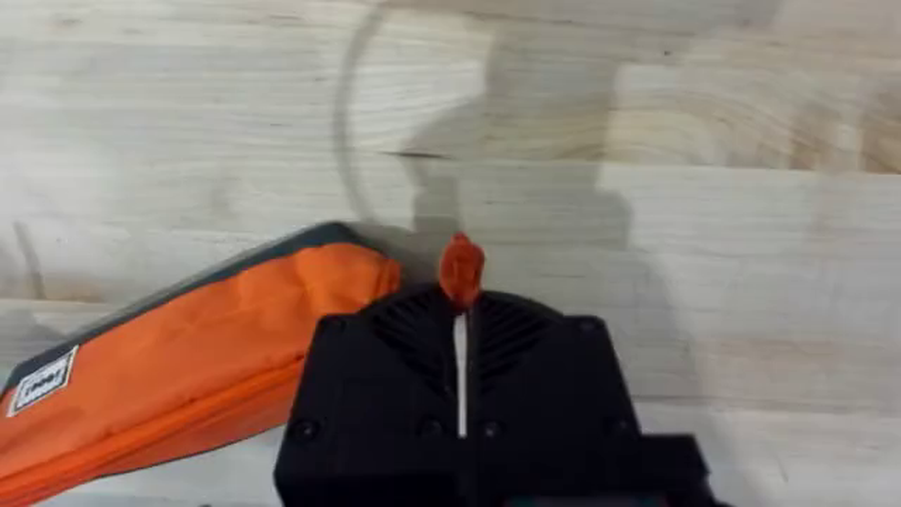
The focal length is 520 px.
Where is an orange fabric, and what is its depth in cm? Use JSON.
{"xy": [194, 366], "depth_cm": 23.2}
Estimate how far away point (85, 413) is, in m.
0.24
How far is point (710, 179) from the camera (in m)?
0.26
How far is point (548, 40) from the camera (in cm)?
24.0
